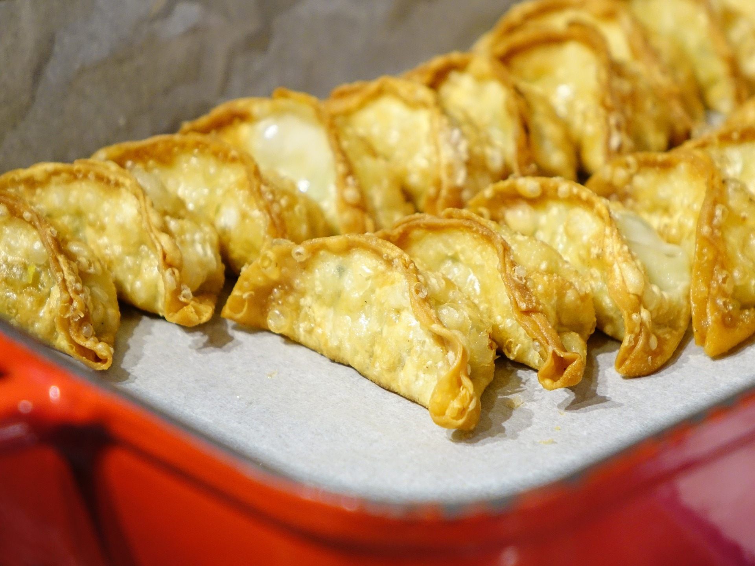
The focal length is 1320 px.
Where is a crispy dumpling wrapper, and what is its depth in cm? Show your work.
Pixel: (372, 318)
Edge pixels: (250, 264), (492, 375)
Size in pixels = sqrt((492 - 250)^2 + (375 - 264)^2) = 266 px
True size: about 7.5 cm
Depth = focal length * true size / size in pixels = 1320 * 7.5 / 266 = 37.2 cm
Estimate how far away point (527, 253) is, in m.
0.384
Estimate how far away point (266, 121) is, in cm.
43.9
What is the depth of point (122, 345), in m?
0.391
